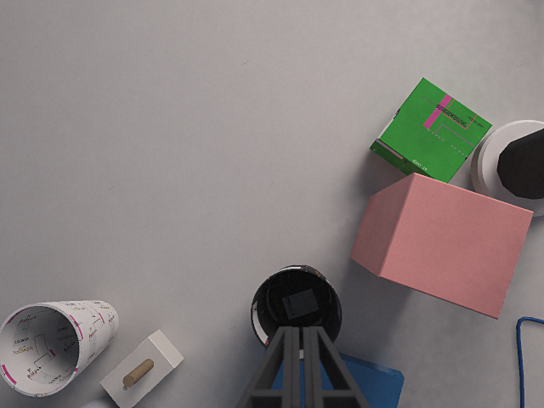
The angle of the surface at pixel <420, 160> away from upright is 90°.
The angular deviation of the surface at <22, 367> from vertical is 7°.
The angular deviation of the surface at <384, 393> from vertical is 90°.
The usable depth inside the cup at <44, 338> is 9.1 centimeters.
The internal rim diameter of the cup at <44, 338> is 6.9 centimeters.
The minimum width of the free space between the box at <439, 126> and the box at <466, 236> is 2.2 centimeters.
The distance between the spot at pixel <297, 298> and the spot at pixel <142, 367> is 15.3 centimeters.
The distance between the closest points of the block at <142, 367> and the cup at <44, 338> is 2.0 centimeters.
